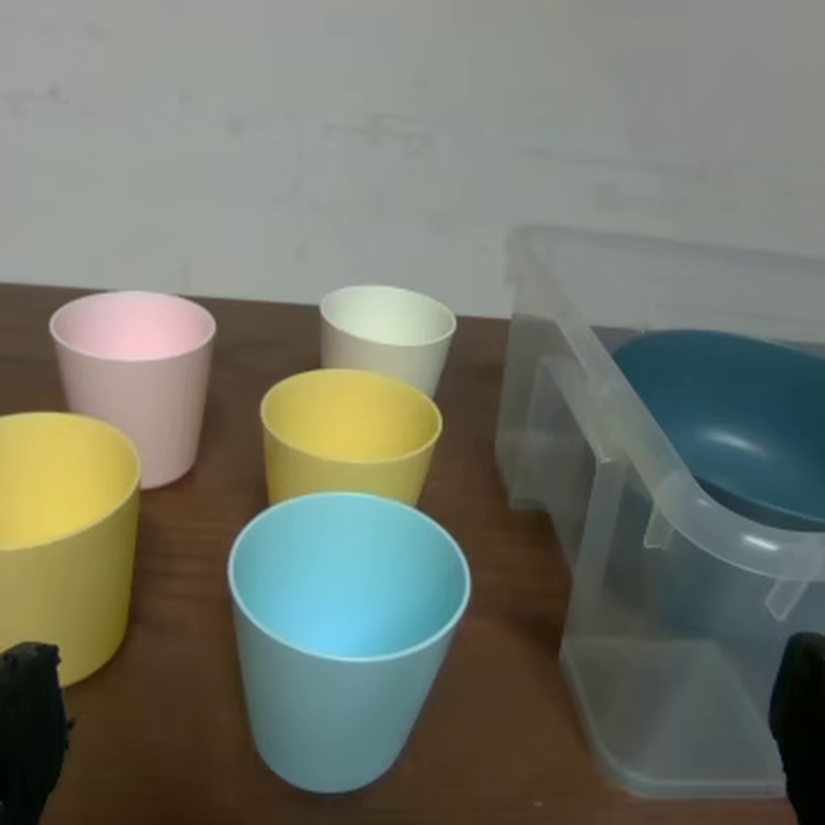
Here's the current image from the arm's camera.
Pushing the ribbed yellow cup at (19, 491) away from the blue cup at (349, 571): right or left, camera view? left
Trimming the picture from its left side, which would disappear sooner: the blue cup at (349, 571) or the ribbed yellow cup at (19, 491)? the ribbed yellow cup
